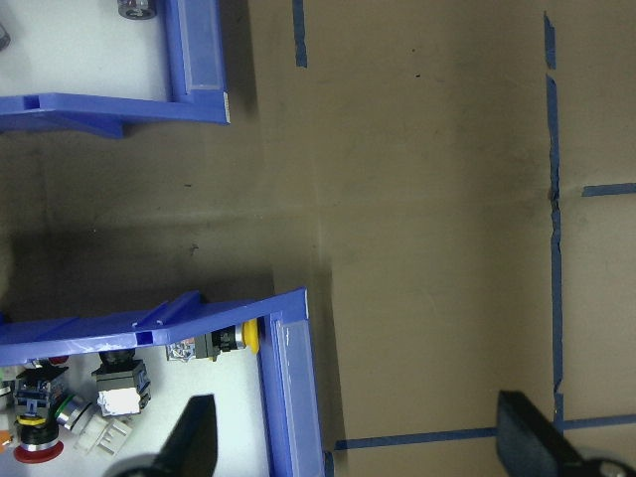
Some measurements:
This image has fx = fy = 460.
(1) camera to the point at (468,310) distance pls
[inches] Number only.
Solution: 18.1
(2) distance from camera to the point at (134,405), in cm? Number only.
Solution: 40.3
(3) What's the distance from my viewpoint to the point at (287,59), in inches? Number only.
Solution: 17.0
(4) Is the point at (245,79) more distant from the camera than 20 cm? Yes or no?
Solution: yes
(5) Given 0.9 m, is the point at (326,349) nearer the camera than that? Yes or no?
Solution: yes
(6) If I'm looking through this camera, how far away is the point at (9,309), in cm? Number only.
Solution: 44.1
